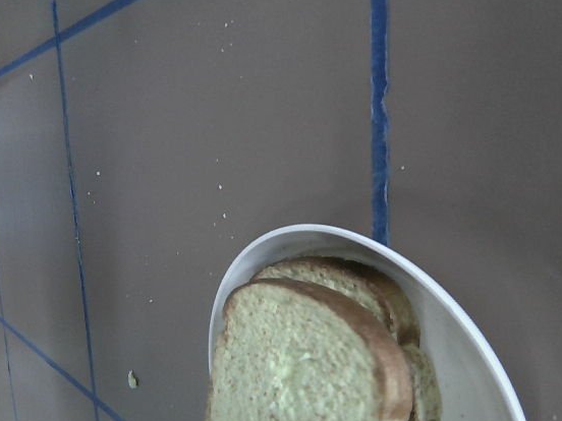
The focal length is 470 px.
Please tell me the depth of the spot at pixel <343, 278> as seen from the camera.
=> 21.5cm.
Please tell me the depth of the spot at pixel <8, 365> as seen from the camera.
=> 86.2cm.
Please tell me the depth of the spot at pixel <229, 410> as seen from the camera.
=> 24.4cm.
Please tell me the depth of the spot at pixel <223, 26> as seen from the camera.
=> 30.0cm.
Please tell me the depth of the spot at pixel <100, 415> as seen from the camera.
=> 54.6cm.
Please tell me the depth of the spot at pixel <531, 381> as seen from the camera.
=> 18.3cm.
